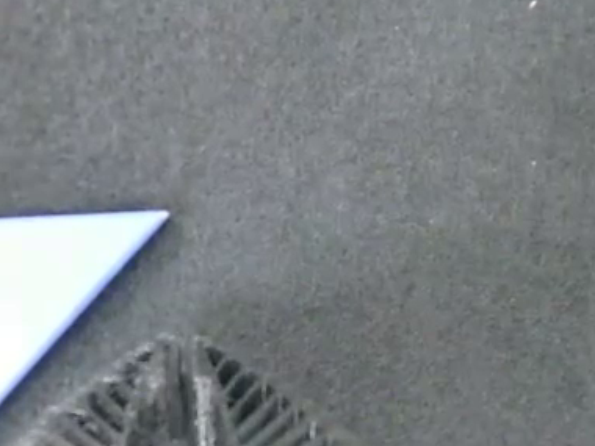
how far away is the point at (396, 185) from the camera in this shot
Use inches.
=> 5.8 in
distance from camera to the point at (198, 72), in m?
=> 0.139 m
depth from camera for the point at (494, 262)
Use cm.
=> 15.0 cm
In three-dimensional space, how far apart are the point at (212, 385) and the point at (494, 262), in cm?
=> 6.9 cm
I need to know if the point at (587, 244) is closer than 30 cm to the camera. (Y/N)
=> Y
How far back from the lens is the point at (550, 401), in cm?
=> 15.2 cm
